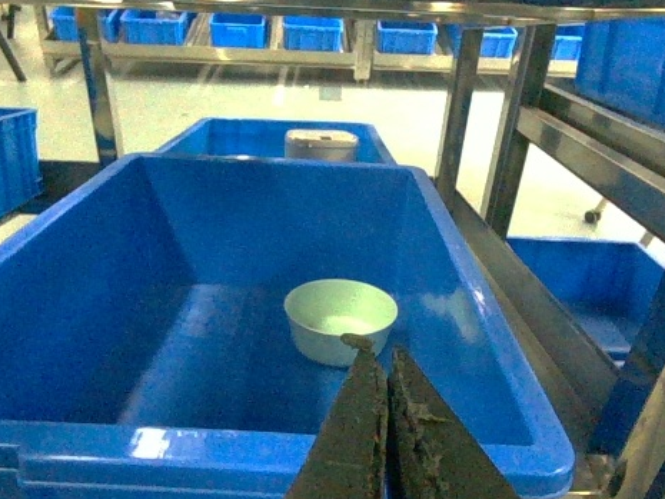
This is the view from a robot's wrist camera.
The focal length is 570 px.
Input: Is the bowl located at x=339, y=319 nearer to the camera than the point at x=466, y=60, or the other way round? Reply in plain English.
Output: In the comparison between the point at x=466, y=60 and the bowl located at x=339, y=319, the closer to the camera is the bowl located at x=339, y=319.
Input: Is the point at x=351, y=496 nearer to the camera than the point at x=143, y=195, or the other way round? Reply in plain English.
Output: In the comparison between the point at x=143, y=195 and the point at x=351, y=496, the closer to the camera is the point at x=351, y=496.
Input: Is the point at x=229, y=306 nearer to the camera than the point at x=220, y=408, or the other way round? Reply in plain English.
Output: In the comparison between the point at x=220, y=408 and the point at x=229, y=306, the closer to the camera is the point at x=220, y=408.
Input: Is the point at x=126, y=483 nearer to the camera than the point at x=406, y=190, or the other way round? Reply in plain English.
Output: In the comparison between the point at x=406, y=190 and the point at x=126, y=483, the closer to the camera is the point at x=126, y=483.
